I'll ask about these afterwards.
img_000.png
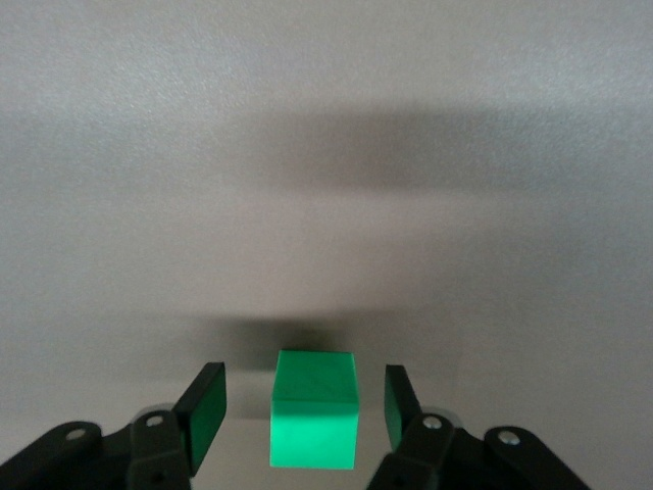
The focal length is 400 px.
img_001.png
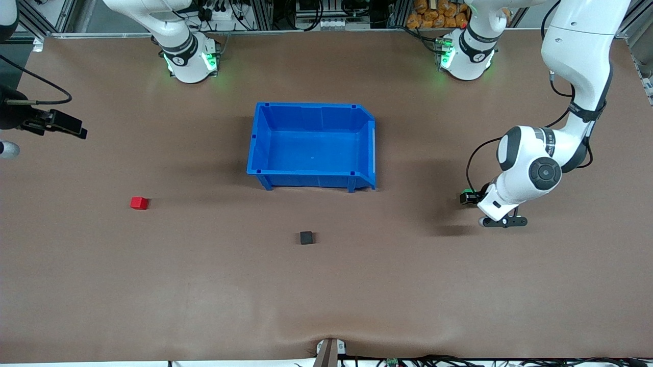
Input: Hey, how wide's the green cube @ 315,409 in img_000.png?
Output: My estimate is 3.2cm.
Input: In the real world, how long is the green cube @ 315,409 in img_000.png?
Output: I'd guess 4.6cm.
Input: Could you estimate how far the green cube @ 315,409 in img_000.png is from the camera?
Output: It's 14.5cm away.
